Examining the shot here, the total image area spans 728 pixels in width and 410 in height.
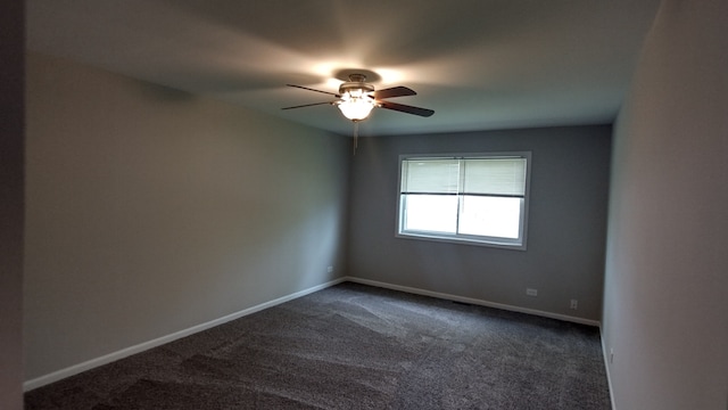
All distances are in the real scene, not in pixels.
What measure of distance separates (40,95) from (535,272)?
5.29m

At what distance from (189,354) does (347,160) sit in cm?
373

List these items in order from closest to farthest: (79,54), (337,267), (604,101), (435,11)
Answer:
(435,11), (79,54), (604,101), (337,267)

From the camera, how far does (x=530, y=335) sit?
13.7 ft

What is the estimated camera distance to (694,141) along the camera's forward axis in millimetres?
1184

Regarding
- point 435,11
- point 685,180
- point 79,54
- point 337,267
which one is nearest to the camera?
point 685,180

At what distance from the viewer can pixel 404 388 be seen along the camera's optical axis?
9.74ft

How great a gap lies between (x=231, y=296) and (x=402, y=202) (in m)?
2.85

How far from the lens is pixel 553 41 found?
7.34 ft

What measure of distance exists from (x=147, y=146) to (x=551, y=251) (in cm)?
466

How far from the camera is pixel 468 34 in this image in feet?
7.15

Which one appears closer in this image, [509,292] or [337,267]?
[509,292]

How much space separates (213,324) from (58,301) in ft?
4.99

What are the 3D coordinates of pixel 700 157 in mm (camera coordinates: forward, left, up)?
(1117, -984, 138)

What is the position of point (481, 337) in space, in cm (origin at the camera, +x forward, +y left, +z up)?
(407, -125, -141)

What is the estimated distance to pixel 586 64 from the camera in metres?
2.59

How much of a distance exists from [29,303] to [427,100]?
3.60 metres

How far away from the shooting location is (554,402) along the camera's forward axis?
2850 millimetres

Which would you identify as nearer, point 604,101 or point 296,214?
point 604,101

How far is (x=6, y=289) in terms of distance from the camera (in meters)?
1.08

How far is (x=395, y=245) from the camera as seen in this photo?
595 centimetres

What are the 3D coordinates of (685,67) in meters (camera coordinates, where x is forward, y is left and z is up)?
(1.32, -1.11, 0.47)

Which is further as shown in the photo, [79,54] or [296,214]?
[296,214]
